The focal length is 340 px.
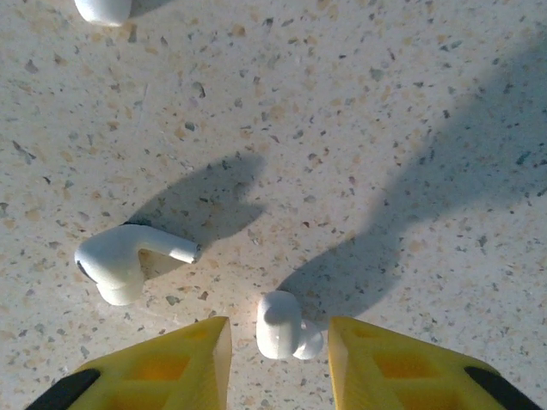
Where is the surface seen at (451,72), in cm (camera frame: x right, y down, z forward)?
(5.7, -4.2, 10.6)

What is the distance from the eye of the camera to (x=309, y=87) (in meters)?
0.10

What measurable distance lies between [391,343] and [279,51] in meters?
0.08

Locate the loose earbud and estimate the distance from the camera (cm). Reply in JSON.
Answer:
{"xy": [286, 326], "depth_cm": 10.1}

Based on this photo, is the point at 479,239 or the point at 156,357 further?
the point at 479,239

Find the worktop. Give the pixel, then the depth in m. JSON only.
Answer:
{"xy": [428, 128], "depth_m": 0.109}

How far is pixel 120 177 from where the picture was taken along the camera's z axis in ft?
0.32

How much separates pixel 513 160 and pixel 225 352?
11.4cm

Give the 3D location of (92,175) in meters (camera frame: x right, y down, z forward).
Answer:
(-0.052, -0.008, 0.096)

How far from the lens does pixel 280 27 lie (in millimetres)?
95

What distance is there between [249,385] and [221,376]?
0.05 meters

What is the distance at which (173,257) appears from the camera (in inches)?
3.85

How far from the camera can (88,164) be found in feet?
0.31

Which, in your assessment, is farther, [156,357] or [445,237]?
[445,237]

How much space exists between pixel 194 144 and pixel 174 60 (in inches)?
0.92

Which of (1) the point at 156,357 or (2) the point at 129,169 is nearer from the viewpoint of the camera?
(1) the point at 156,357

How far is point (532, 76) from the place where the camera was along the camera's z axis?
111mm

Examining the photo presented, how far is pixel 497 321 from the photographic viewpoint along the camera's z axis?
130mm

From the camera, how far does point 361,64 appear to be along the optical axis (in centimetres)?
10.1
